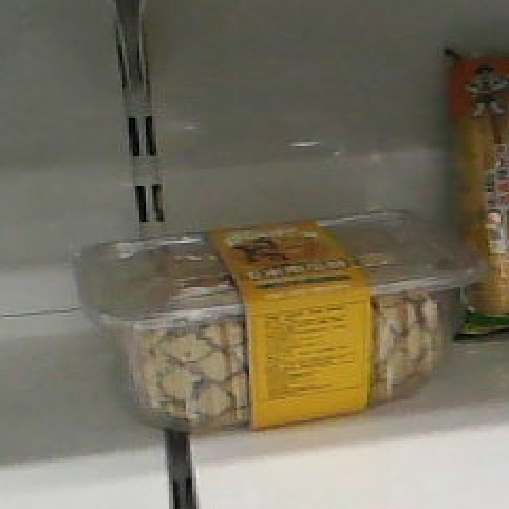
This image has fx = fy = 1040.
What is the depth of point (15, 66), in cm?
72.4
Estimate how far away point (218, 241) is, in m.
0.681
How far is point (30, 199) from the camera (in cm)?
76.0
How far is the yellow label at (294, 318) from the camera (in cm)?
60.0
